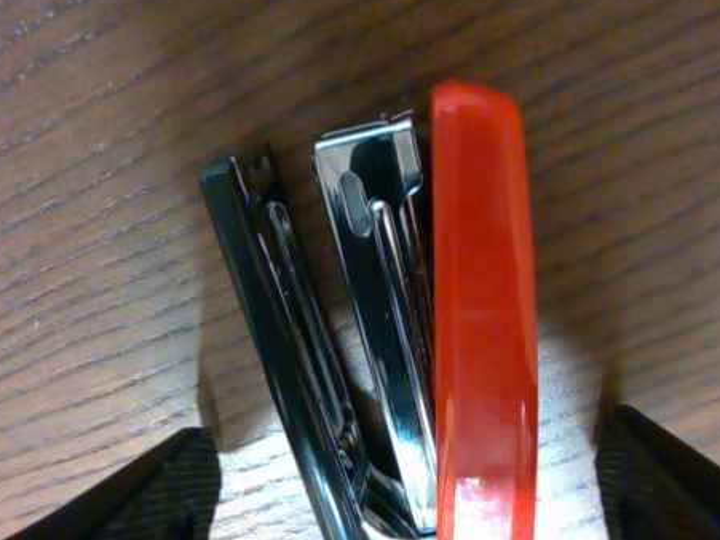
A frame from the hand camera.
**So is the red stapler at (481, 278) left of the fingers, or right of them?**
Right, that's it.

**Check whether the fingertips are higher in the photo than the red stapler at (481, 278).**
No.

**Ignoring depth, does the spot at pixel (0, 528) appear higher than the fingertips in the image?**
No.

